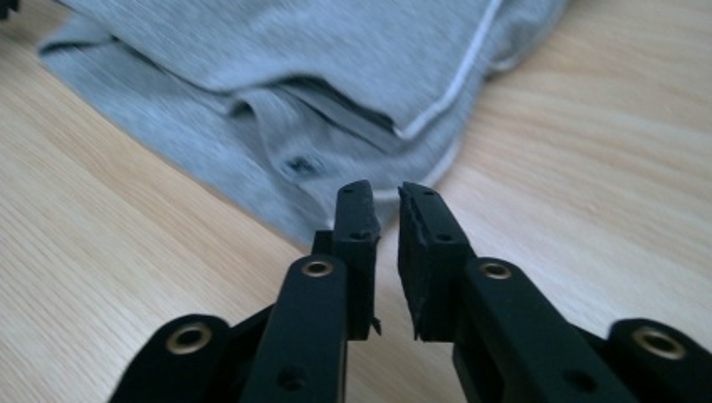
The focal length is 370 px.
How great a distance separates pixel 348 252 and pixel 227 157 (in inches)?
3.98

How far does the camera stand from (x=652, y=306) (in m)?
0.12

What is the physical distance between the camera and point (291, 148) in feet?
0.47

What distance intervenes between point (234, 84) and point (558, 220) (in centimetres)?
14.7

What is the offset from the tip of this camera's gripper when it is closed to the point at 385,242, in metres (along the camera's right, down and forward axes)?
(0.001, 0.008, 0.012)

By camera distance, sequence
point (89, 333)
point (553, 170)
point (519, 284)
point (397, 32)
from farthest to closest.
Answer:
point (397, 32)
point (553, 170)
point (89, 333)
point (519, 284)

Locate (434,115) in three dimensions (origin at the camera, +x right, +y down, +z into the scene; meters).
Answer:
(0.032, -0.036, 0.150)

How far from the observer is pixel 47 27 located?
0.21m

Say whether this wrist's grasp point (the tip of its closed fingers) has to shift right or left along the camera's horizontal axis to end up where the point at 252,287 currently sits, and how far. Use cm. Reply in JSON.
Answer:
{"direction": "left", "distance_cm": 4.6}

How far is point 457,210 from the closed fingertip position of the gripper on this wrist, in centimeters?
4.3

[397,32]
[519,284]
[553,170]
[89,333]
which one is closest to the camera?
[519,284]

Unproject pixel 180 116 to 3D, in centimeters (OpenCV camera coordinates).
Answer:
(-8.2, -4.0, 17.1)

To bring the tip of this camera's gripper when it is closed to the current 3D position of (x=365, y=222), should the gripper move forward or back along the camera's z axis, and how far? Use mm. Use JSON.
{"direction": "back", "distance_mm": 30}

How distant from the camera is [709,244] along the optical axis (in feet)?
0.43

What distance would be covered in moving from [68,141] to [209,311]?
0.377 ft

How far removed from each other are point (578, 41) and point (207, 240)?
0.20 meters

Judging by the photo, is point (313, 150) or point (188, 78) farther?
point (188, 78)

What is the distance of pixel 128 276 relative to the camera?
5.35 inches

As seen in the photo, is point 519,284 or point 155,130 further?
point 155,130

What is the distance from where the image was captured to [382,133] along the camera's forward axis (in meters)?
0.14

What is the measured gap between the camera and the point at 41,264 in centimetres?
14.0

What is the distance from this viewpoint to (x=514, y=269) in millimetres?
71

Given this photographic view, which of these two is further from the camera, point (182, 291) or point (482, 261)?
point (182, 291)

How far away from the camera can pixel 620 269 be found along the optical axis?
0.13 meters

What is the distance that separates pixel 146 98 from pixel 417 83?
0.429ft

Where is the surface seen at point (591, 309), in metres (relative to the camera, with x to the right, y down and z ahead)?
(0.079, 0.036, 0.122)

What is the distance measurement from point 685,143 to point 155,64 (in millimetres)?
244
